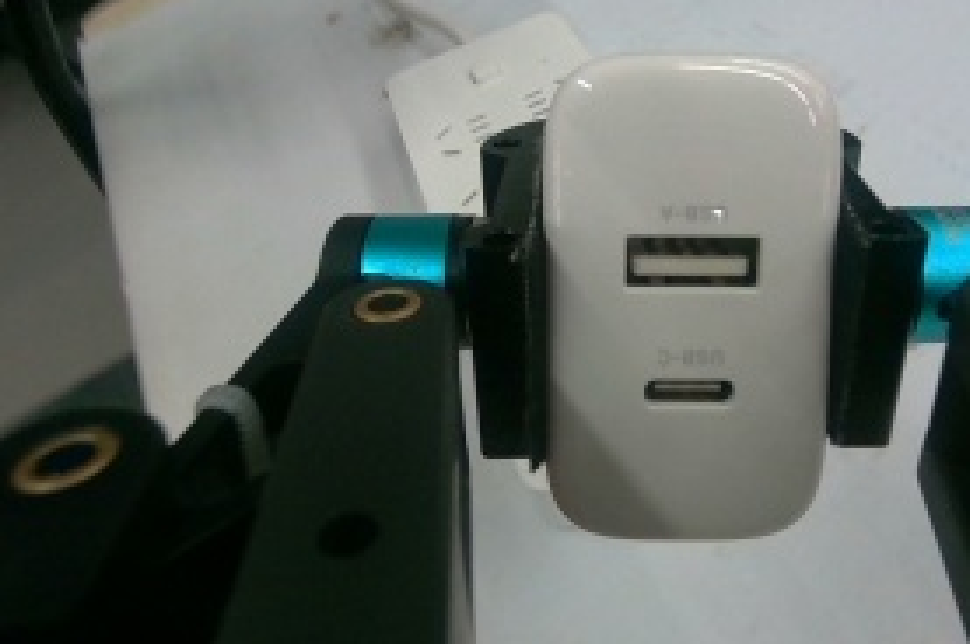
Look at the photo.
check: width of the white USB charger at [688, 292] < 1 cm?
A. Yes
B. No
B
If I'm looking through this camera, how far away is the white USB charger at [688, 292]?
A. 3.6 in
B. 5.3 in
A
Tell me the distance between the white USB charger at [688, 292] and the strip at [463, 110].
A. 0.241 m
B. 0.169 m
A
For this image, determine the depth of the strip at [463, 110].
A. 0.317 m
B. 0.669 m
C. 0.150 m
A
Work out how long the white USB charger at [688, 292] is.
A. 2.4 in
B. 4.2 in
A
